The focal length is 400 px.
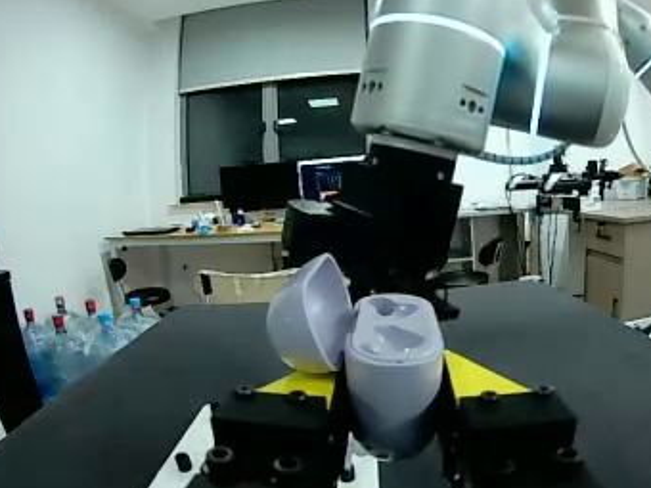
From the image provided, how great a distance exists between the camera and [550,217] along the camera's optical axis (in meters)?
2.110

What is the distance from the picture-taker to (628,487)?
0.166 meters

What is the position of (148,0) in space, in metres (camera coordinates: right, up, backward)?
(-1.461, 1.797, -2.495)

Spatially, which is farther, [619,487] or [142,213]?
[142,213]

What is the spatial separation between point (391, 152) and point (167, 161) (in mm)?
3221

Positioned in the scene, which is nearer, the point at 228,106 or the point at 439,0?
the point at 439,0

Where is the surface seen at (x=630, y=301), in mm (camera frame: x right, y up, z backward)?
(1308, -291, -1381)

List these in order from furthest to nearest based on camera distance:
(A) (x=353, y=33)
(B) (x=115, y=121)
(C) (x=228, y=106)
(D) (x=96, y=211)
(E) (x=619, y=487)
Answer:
(C) (x=228, y=106) > (A) (x=353, y=33) > (B) (x=115, y=121) > (D) (x=96, y=211) > (E) (x=619, y=487)

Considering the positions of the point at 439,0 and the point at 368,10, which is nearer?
the point at 439,0

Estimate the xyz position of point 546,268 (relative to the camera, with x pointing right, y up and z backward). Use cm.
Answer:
(135.0, -17.9, -222.1)

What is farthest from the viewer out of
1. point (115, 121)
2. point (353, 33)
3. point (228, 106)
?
point (228, 106)

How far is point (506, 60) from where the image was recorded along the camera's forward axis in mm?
241

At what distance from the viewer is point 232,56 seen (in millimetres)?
2978

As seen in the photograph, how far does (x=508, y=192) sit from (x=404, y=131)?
94.73 inches

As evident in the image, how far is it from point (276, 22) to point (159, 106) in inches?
47.06

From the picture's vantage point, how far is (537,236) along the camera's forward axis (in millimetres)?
2242

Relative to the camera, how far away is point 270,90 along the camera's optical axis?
306.7 centimetres

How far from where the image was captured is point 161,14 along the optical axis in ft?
9.095

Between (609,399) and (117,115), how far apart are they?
3.177 meters

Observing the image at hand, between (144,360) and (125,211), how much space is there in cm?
267.3

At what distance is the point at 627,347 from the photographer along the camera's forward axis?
34.5 centimetres

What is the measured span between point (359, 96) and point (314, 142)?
9.537ft

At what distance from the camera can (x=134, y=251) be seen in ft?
9.277
